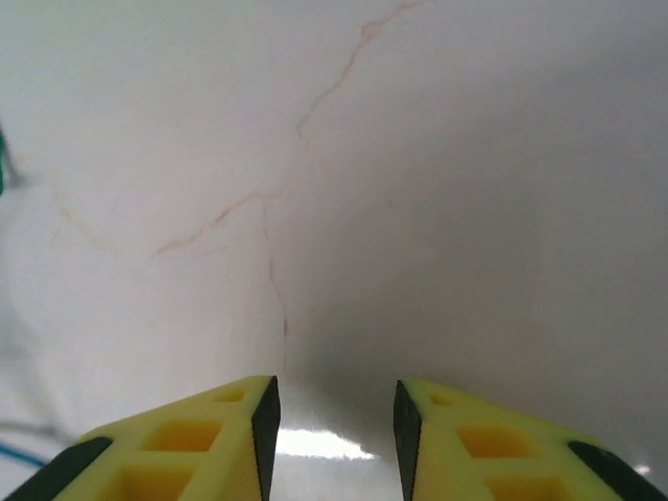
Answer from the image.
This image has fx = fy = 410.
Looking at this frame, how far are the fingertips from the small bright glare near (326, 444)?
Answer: The fingertips are 0.021 meters from the small bright glare near (326, 444).
